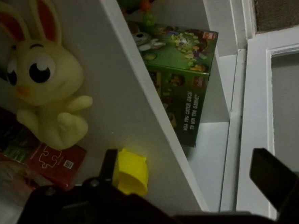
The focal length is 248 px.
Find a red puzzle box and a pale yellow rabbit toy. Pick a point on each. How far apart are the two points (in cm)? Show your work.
Red puzzle box: at (56, 162), depth ≈ 29.6 cm
Pale yellow rabbit toy: at (53, 78), depth ≈ 18.1 cm
Gap across the image ≈ 8.8 cm
Depth gap = 29.6 - 18.1 = 11.5 cm
Distance = sqrt(gap across the image^2 + depth gap^2) = sqrt(8.8^2 + 11.5^2) = 14.5 cm
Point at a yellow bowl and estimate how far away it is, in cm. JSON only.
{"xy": [132, 169], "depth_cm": 26.5}
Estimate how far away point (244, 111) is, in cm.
54.8
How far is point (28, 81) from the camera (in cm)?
17.8
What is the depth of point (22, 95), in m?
0.184
